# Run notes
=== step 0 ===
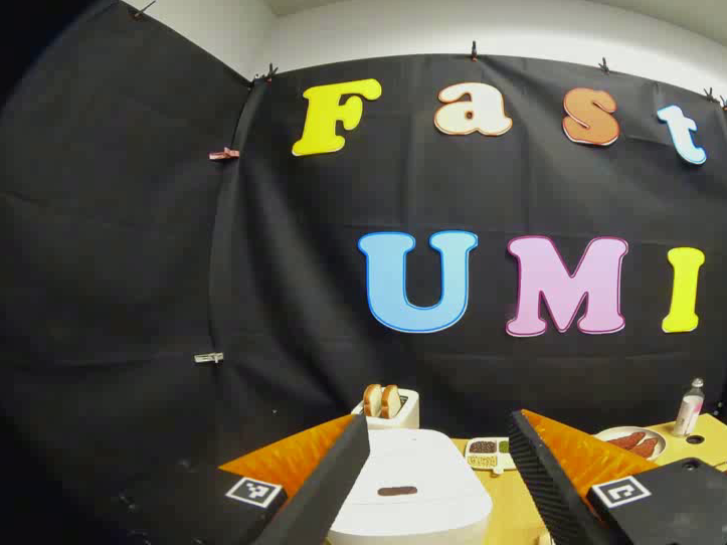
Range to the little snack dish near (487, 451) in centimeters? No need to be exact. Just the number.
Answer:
66
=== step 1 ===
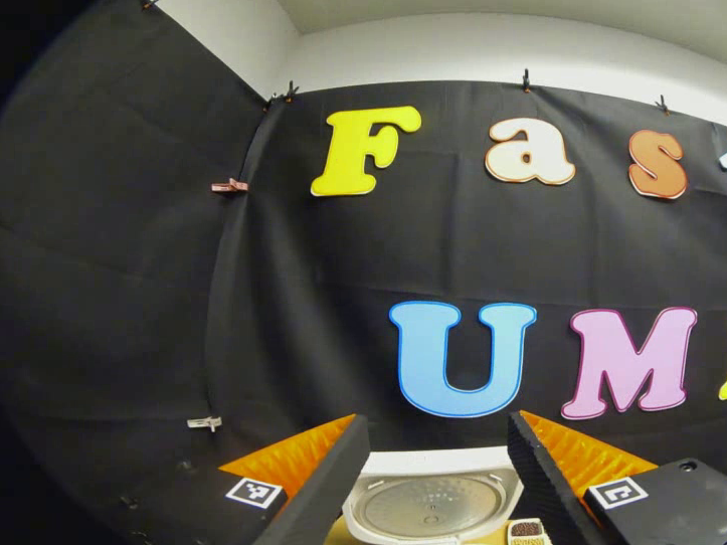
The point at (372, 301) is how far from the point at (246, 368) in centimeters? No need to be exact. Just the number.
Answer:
43
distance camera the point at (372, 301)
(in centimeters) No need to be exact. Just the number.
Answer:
78
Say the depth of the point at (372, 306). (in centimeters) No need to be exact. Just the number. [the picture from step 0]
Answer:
94
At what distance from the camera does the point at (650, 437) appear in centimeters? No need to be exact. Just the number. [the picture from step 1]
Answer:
46
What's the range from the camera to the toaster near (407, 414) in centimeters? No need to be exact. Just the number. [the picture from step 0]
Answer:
69
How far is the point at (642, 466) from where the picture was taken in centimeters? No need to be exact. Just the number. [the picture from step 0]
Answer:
6
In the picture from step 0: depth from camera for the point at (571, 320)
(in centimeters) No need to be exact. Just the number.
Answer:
76
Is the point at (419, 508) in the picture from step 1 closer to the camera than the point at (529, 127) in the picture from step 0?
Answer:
Yes.
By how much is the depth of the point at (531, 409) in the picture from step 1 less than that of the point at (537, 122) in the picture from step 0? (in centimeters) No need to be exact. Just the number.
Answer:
18
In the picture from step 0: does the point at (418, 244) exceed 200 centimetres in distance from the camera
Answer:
No.
